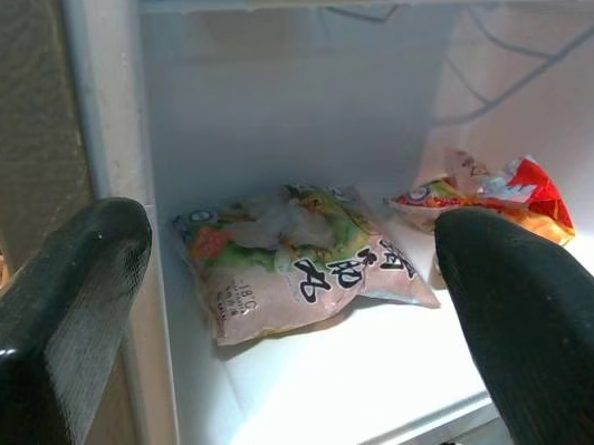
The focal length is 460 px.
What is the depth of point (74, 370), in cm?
6.6
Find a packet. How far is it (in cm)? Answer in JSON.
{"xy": [279, 260], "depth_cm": 29.5}
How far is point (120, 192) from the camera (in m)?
0.106
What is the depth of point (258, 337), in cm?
26.0
